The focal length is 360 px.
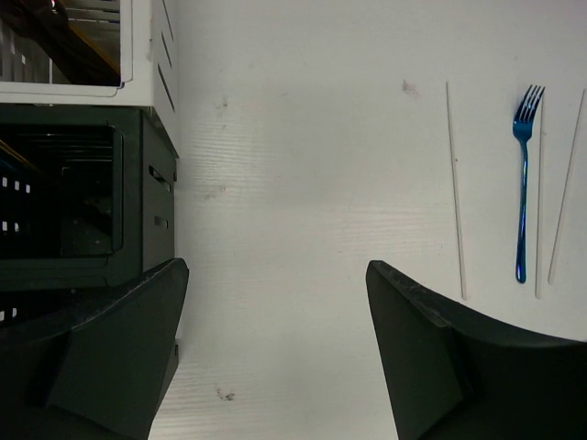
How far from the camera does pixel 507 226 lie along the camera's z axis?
0.384 meters

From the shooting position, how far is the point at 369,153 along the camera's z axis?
1.193ft

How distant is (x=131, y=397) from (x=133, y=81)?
0.572 feet

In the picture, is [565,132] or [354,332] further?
[565,132]

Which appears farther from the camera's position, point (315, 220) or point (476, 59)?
point (476, 59)

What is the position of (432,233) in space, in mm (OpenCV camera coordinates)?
(147, 8, 369)

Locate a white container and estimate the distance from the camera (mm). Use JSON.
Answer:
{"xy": [147, 55], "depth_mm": 208}

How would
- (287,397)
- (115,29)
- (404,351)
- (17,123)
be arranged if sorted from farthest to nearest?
1. (287,397)
2. (115,29)
3. (17,123)
4. (404,351)

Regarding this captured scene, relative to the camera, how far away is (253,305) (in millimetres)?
335

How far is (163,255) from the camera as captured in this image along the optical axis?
0.869 feet

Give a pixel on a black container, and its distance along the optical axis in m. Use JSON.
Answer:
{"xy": [73, 202], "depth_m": 0.298}

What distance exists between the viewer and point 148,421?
0.112 metres

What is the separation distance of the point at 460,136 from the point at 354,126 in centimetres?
11.9

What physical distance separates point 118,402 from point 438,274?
0.338m

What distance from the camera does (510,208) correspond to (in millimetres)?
386

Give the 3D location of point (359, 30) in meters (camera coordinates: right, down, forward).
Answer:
(0.073, -0.204, 0.371)

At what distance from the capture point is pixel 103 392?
0.085 meters

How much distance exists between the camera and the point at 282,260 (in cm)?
34.2

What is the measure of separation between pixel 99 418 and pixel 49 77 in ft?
0.833
